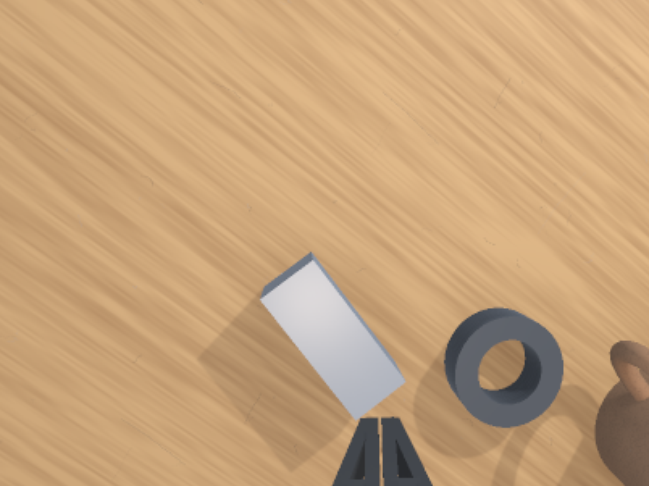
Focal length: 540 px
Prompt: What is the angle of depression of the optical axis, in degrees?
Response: about 83°

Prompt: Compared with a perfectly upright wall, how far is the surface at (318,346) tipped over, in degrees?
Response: about 90°

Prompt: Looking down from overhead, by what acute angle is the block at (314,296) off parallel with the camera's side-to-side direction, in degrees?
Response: about 53°

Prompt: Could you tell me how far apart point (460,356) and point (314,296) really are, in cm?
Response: about 8 cm

